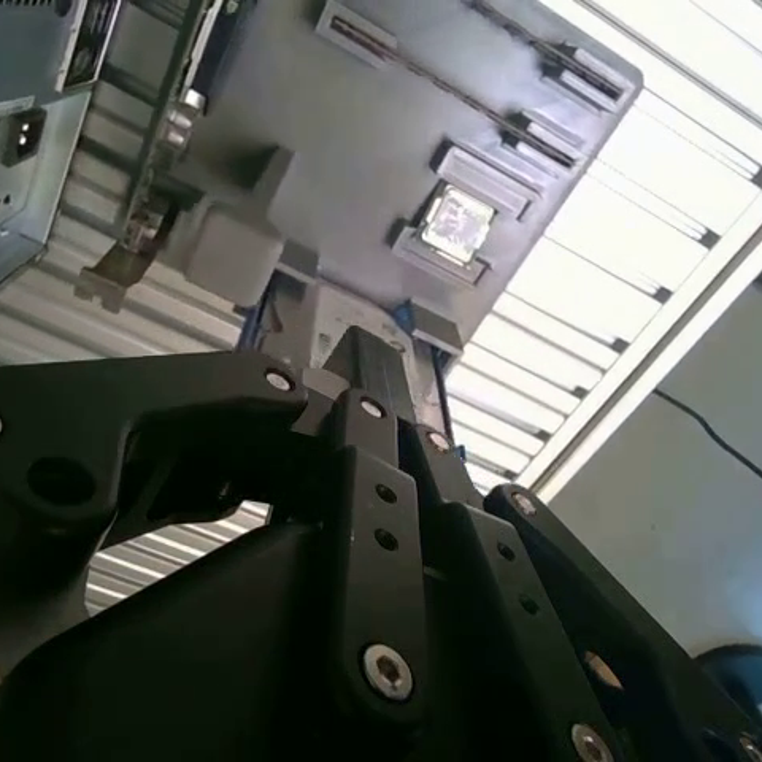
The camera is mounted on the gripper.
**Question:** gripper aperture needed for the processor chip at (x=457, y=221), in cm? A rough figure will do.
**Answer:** 4 centimeters

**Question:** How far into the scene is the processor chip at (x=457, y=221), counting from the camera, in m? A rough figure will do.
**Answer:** 0.34 meters

